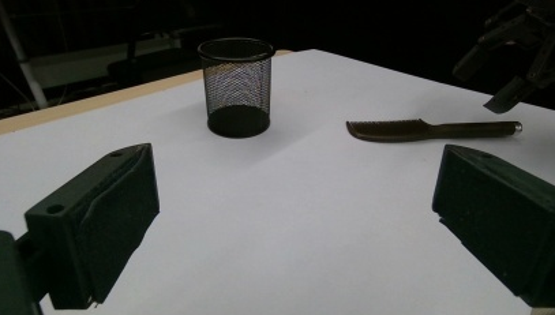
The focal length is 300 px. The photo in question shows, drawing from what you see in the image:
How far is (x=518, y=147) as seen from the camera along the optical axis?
1.228 feet

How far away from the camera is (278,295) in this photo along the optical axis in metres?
0.202

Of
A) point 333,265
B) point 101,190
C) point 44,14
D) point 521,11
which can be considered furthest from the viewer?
point 44,14

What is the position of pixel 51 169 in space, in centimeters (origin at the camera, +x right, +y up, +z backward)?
(-23.5, -1.3, -30.3)

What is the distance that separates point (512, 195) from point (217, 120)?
321 millimetres

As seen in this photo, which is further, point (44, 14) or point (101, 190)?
point (44, 14)

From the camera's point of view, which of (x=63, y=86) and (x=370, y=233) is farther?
(x=63, y=86)

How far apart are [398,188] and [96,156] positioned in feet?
1.071

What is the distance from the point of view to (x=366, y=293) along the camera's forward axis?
20.5 cm

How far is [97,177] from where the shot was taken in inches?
2.76

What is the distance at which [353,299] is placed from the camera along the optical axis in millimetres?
202

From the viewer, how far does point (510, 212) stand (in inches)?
2.83

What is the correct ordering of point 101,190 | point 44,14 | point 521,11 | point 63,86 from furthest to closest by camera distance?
point 63,86
point 44,14
point 521,11
point 101,190

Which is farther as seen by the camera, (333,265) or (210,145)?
(210,145)

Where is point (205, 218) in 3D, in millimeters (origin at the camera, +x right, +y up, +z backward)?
(-63, -53, -257)

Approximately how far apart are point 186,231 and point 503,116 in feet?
1.574

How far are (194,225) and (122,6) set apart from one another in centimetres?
174.4

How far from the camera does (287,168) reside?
12.61 inches

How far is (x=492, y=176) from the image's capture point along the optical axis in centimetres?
7.7

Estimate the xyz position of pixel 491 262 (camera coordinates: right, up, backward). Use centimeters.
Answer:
(5.7, -2.8, -7.8)

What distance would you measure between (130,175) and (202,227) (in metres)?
0.182

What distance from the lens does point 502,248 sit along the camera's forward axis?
0.075 meters
